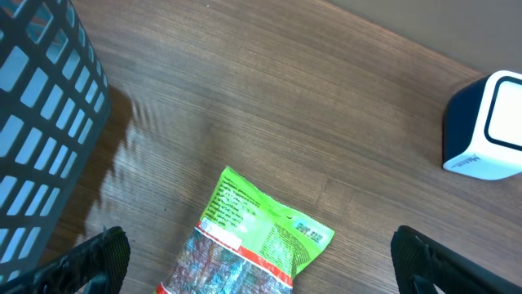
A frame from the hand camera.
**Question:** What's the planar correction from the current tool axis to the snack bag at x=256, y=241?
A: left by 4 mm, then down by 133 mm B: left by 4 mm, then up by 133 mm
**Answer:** A

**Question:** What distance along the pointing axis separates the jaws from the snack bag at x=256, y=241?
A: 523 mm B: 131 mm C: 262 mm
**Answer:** B

